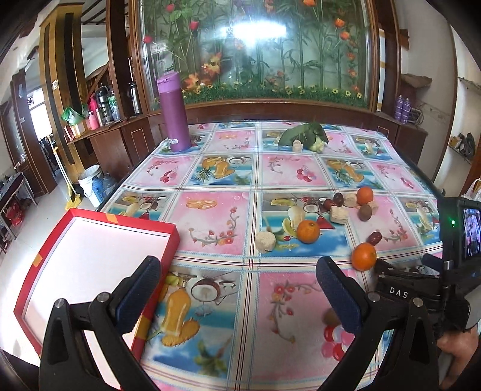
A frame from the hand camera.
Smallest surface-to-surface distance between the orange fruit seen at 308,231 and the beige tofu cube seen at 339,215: 3.7 centimetres
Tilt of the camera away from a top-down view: 52°
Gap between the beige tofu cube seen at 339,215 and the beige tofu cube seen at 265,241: 8.9 centimetres
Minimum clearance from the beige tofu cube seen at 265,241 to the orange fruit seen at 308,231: 3.0 centimetres
